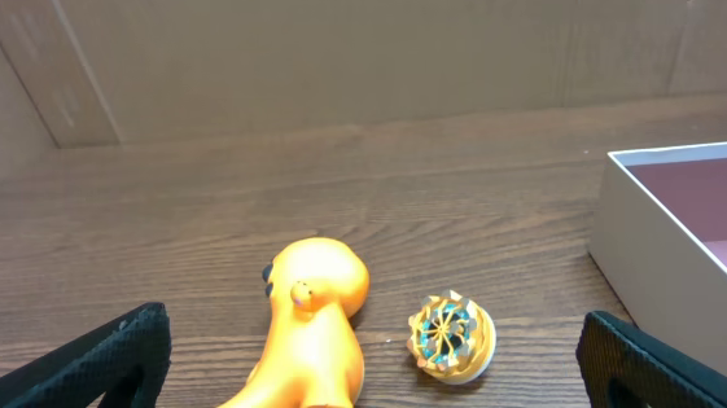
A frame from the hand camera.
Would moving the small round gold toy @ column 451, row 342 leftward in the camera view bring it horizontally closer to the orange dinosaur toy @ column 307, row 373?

Yes

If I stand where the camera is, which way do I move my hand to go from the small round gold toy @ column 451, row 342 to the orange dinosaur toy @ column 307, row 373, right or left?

Left

